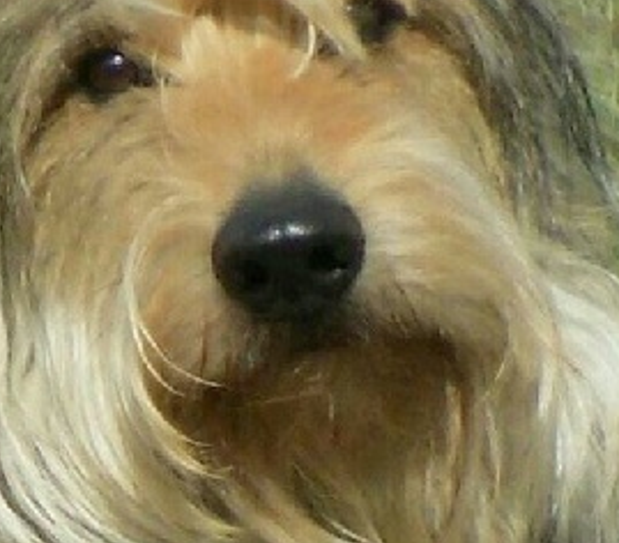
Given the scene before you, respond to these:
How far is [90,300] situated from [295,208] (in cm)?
30

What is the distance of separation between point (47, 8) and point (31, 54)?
0.05m

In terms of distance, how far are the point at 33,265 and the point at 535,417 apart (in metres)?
0.60

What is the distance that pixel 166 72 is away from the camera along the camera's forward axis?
3.26 metres

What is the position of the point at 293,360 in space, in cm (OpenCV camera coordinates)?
(-2, 9, 311)

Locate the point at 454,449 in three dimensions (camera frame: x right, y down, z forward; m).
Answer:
(0.16, 0.20, 3.32)

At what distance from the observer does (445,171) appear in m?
3.19

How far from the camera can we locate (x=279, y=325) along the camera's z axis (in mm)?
3063

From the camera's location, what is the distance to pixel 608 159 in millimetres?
3556

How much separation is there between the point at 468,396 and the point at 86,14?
60 cm

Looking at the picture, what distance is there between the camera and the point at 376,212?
308 centimetres

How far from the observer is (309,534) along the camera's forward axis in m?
3.25

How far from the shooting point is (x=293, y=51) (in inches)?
130

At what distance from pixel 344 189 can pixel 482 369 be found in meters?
0.31

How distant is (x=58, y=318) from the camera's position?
3.21 m

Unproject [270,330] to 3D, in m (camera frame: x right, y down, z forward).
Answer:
(-0.04, 0.06, 3.06)

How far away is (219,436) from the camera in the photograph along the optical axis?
10.5ft

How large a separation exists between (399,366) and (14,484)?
44 cm
